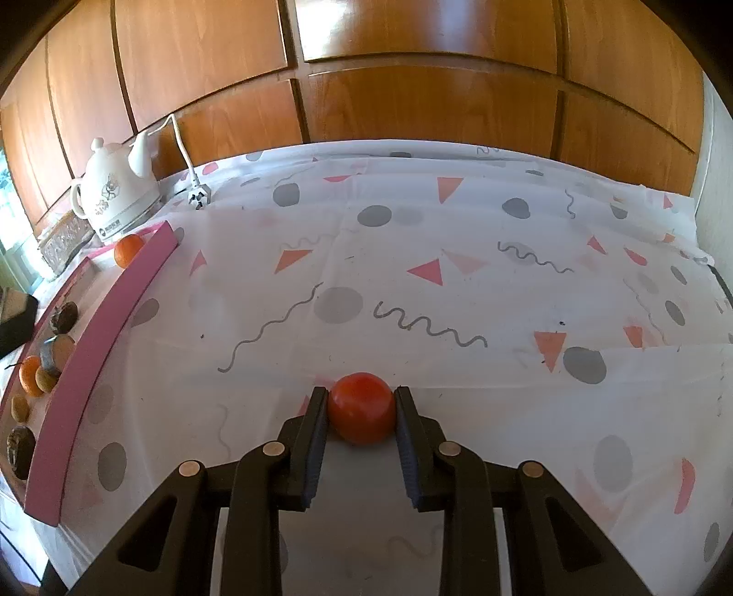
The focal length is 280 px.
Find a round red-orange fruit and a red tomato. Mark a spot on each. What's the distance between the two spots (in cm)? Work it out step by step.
Round red-orange fruit: pixel (128, 247), depth ~ 21.7 cm
Red tomato: pixel (362, 415), depth ~ 10.5 cm
Difference in the image plane ~ 27.1 cm
Depth difference = 21.7 - 10.5 = 11.2 cm
Total distance = sqrt(difference in the image plane**2 + depth difference**2) = sqrt(27.1**2 + 11.2**2) = 29.3 cm
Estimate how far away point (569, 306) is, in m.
0.153
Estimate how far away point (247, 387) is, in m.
0.136
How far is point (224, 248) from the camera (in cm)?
22.7
